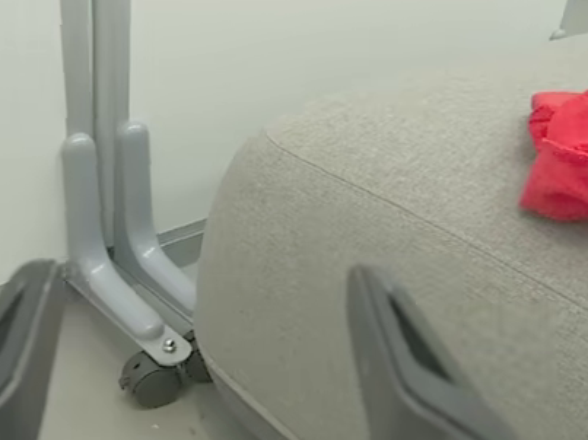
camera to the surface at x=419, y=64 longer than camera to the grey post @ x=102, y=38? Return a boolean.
True
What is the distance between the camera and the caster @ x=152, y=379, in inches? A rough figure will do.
I'd estimate 28 in.
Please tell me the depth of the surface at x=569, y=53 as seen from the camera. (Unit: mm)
I'd say 721 mm.
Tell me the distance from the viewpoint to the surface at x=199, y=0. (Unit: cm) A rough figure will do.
Maybe 79 cm.
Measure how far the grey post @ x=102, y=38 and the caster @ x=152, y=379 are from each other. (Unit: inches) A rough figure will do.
My estimate is 14 in.
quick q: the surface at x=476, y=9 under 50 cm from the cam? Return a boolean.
False
